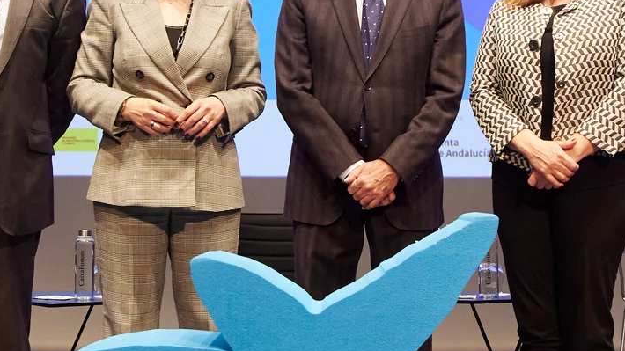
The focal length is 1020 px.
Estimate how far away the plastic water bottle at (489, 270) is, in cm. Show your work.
Opposite edges: (491, 243), (499, 295)
Actual span ≈ 17.8 cm
Span in the image = √((499 - 491)² + (295 - 243)²) = 53 px
Distance = focal length × actual span / span in the image = 1020 × 17.8 / 53 = 342.6 cm
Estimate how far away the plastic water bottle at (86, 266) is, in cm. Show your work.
Opposite edges: (83, 229), (86, 296)
Actual span ≈ 22.8 cm
Span in the image = √((86 - 83)² + (296 - 229)²) = 67 px
Distance = focal length × actual span / span in the image = 1020 × 22.8 / 67 = 347.1 cm
